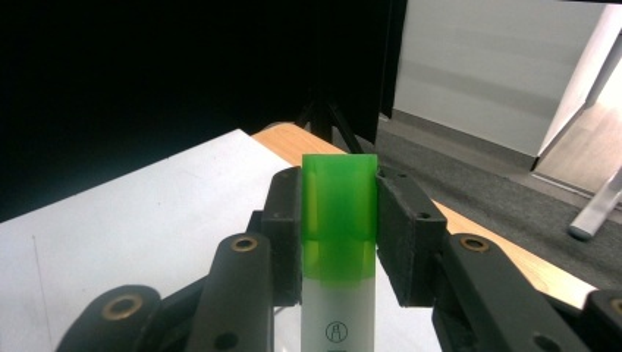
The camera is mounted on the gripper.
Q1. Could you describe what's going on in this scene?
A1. A black gripper is holding an upright object with a translucent green top and a white lower part. Below it is a white sheet or board lying on a wood-coloured table. Behind the table there is a large black area, grey carpet and a pale wall.

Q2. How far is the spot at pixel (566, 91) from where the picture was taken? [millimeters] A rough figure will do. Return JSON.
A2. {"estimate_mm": 1285}

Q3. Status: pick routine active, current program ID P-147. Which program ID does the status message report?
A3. P-147

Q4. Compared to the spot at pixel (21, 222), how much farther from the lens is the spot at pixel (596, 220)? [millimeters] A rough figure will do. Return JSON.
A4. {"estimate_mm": 778}

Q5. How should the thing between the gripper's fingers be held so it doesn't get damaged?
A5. Gently but firmly, without squeezing hard.

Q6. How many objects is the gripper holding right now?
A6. The gripper is holding one object.

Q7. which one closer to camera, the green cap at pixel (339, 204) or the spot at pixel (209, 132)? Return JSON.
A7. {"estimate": "green cap at pixel (339, 204)"}

